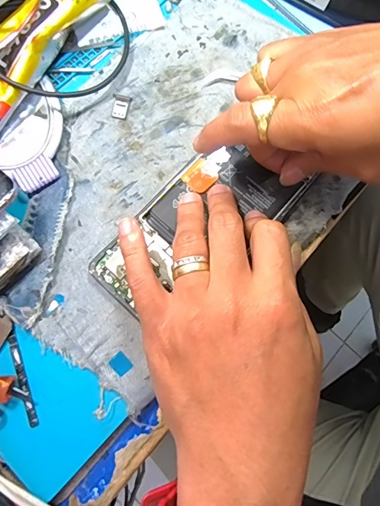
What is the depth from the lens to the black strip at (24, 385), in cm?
23.3
